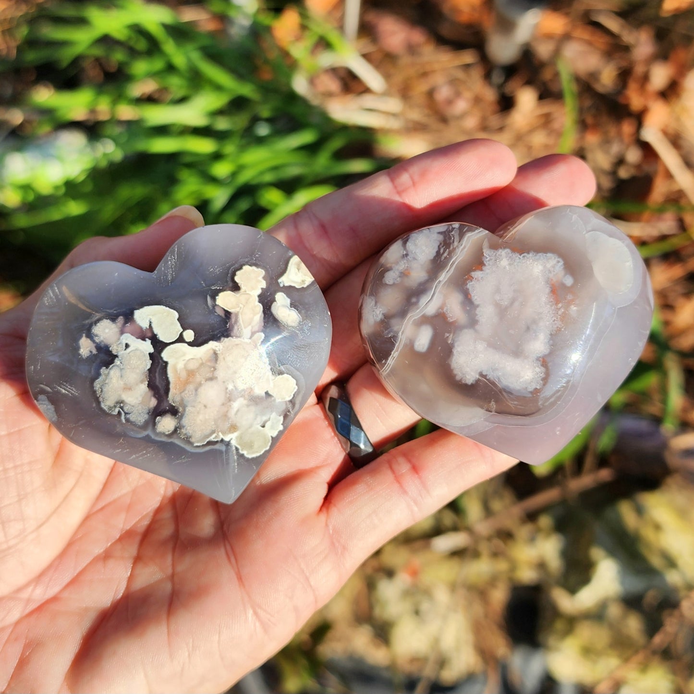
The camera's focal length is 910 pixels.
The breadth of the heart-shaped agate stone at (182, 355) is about 7.0 cm.
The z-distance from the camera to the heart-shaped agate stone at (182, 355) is 20.7 cm.
